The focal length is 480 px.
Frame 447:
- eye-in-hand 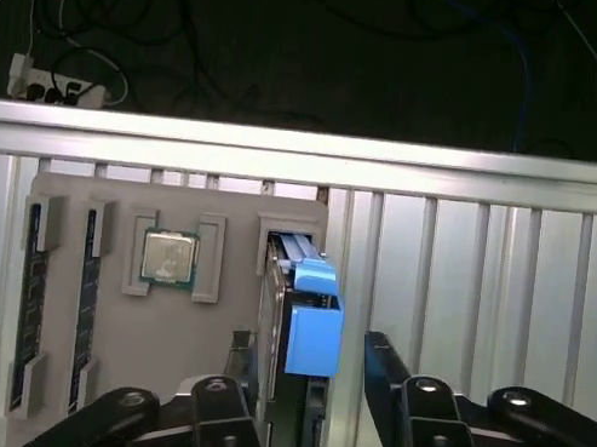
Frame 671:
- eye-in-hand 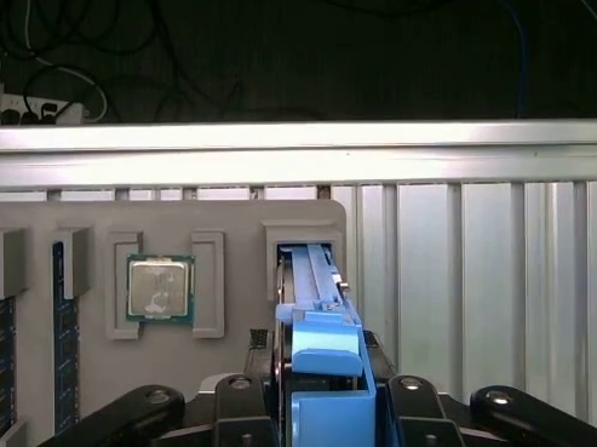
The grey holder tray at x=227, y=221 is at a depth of 27.9cm.
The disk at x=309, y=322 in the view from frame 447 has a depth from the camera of 18.6cm.
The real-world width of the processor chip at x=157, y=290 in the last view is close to 3.6cm.
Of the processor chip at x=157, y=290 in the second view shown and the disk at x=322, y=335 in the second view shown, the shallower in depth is the disk.
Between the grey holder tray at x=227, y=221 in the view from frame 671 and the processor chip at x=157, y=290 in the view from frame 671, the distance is 5.4cm.
